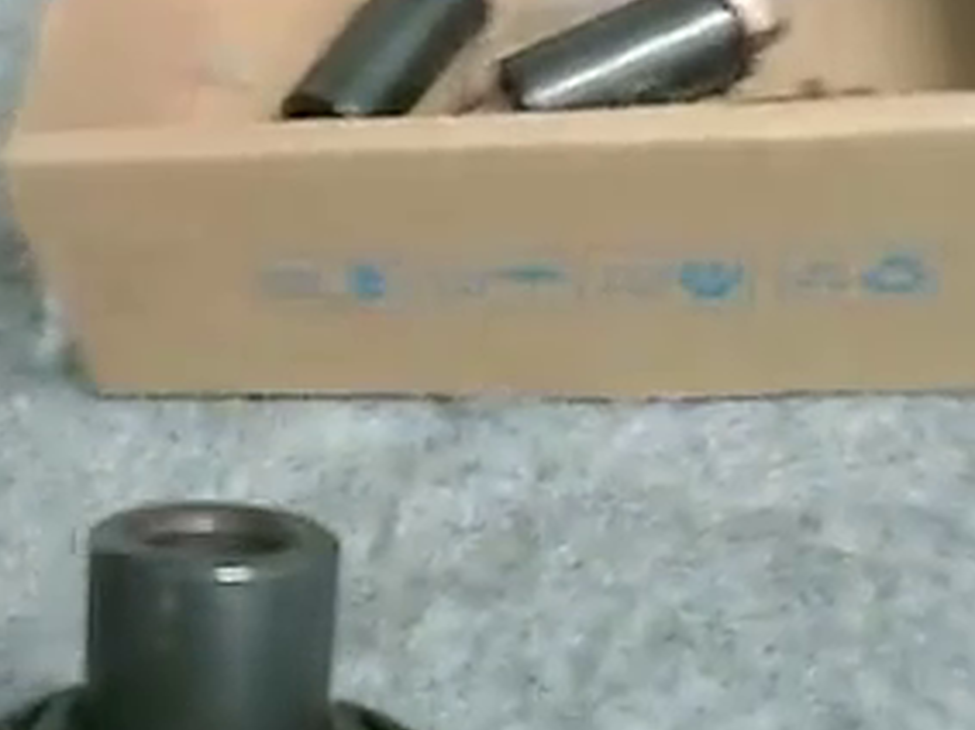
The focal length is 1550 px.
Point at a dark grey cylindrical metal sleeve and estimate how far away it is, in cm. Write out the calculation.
Location: (397, 46)
Opposite edges: (356, 14), (439, 76)
Span in pixels = sqrt((439 - 356)**2 + (76 - 14)**2) = 104 px
True span ~ 1.7 cm
Distance = focal length * true span / span in pixels = 1550 * 1.7 / 104 = 25.3 cm
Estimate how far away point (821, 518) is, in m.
0.201
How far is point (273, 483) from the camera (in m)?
0.221
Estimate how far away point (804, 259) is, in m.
0.191
